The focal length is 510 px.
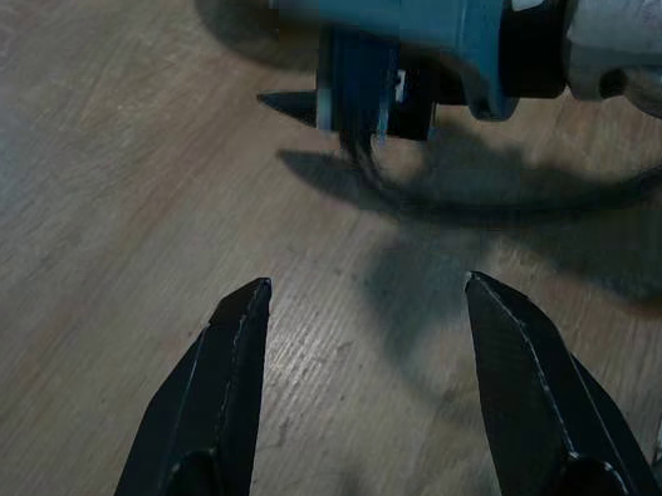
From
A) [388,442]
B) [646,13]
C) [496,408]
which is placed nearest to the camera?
[496,408]

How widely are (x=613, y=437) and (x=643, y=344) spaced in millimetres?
185

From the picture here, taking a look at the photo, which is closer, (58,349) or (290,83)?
(58,349)

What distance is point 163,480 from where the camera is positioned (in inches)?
2.46

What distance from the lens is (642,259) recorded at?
0.241m

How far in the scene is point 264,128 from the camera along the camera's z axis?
272 mm

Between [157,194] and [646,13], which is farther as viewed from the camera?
[157,194]

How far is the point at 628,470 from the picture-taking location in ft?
0.215

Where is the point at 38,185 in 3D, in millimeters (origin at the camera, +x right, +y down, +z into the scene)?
(-151, -32, 258)

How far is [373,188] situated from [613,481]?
0.665ft

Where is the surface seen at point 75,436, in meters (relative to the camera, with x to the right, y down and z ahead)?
(-0.107, 0.079, 0.212)

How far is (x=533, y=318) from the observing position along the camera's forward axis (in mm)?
87

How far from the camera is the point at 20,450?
210 mm

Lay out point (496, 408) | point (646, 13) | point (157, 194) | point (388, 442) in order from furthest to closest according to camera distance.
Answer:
point (157, 194) > point (388, 442) > point (646, 13) > point (496, 408)

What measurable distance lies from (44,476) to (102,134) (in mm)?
167

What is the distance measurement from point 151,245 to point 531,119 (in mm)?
209

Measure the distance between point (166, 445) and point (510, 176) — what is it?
0.767 ft

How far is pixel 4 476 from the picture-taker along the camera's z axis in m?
0.205

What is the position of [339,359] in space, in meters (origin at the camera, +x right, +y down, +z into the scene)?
(0.004, 0.049, 0.224)

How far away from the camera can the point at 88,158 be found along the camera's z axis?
26.4 centimetres

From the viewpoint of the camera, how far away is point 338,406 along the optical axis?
0.710 feet

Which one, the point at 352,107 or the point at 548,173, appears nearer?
the point at 352,107

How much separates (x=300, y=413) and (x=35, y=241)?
0.501 ft
